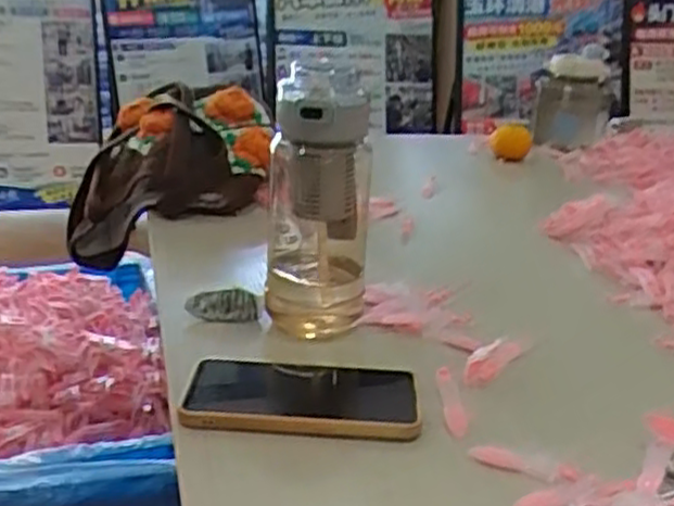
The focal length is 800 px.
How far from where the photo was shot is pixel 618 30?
2654 millimetres

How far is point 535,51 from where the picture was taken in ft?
8.691

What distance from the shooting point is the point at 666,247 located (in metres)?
0.810

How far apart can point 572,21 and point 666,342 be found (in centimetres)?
221.9

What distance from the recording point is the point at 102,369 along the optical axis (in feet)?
3.967

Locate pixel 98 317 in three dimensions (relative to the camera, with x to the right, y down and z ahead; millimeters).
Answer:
(-388, 105, 1305)

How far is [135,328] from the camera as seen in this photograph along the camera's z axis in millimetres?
1314

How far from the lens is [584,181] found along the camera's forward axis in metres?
1.123

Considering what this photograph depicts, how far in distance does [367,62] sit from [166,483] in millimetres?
1976

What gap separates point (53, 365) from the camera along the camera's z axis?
1.173 m

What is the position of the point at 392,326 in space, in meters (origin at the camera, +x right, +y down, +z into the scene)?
(0.045, 0.059, 0.647)

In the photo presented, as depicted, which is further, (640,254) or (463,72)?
(463,72)

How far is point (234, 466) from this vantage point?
500 millimetres

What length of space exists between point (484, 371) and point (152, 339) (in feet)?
2.632

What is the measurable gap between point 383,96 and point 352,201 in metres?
2.154

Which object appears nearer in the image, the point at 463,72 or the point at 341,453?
the point at 341,453

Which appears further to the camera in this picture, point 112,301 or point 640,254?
point 112,301

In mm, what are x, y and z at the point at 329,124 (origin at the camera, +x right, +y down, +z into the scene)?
(-5, -90, 563)

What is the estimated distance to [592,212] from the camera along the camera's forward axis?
35.77 inches

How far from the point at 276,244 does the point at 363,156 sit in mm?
95

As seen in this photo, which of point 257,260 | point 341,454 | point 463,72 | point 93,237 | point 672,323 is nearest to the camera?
point 341,454

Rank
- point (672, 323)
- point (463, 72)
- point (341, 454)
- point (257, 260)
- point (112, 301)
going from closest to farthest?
point (341, 454) → point (672, 323) → point (257, 260) → point (112, 301) → point (463, 72)

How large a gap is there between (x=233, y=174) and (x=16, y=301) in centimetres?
62.7
